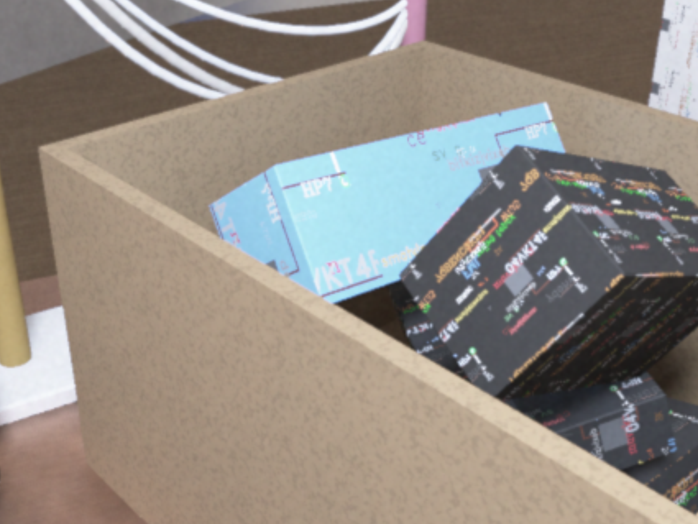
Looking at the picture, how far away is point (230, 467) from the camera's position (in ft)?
1.607

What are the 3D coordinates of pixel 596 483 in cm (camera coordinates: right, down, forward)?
(7.5, 6.7, 30.8)

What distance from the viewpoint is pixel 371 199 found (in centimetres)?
51.4

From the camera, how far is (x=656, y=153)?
59.4 centimetres

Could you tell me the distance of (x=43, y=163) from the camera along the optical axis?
54.3cm

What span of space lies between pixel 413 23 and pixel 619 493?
1.793 ft

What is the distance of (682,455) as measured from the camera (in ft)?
1.690

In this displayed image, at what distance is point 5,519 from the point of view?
60.0cm

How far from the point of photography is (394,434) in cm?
37.7

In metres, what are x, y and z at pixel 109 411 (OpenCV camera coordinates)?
(-0.141, 0.088, 0.587)

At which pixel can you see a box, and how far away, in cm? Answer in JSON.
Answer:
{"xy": [370, 201], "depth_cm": 51.3}

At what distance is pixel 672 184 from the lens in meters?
0.469

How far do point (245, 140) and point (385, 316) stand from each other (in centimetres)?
22.1
